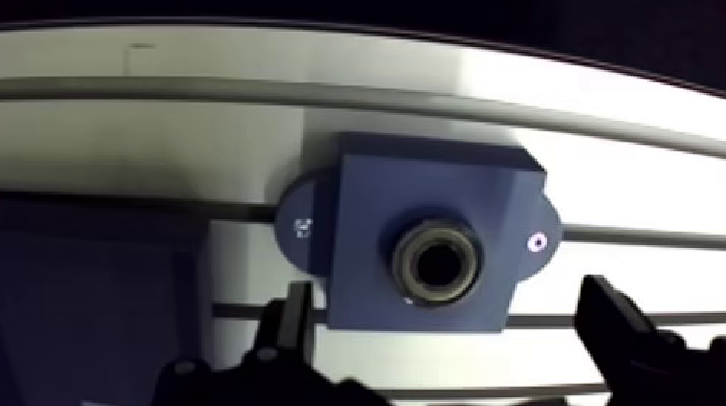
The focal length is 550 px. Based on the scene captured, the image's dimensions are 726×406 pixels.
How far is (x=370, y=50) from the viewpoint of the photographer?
193mm

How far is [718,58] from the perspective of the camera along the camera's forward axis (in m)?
0.204

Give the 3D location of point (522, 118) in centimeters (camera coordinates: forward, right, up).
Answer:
(21.4, 6.4, 3.4)

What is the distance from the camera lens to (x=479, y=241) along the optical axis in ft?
0.646

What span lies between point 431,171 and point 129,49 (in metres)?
0.118

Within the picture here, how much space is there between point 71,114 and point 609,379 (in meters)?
0.210

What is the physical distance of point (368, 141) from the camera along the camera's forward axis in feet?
0.647

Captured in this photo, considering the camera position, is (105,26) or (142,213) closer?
(105,26)

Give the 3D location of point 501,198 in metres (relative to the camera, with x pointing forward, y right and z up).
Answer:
(0.196, 0.050, 0.002)

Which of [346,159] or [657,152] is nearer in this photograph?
[346,159]

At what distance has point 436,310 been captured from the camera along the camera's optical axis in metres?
0.215

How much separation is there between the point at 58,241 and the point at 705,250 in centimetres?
30.0

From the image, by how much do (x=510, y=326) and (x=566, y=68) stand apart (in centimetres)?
12.7

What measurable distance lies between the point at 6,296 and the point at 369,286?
17.2 centimetres

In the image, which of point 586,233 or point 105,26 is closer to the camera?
point 105,26

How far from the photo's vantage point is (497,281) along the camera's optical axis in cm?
21.2

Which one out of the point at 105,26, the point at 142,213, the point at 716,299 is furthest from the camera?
the point at 716,299

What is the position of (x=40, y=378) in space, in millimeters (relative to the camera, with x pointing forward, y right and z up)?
(242, -168, -90)

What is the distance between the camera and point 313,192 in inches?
8.10

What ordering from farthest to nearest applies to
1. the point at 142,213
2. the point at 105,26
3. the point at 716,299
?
the point at 716,299 > the point at 142,213 > the point at 105,26

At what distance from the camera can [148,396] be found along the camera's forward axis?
25.0cm

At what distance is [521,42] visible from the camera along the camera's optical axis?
19.8 cm

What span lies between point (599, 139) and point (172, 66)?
17.2 cm
